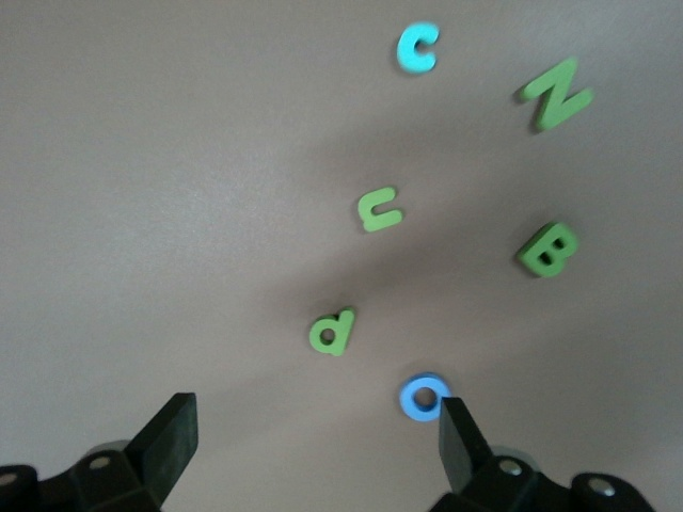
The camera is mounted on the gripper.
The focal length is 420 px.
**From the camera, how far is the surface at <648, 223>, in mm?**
260 mm.

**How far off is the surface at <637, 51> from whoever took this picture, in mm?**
I'd say 240 mm.

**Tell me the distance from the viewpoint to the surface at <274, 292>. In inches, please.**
It's about 10.6 in away.

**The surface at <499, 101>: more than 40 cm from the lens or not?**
No

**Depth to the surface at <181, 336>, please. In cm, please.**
Somewhere near 27.4 cm.

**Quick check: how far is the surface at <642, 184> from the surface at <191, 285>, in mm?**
approx 292 mm

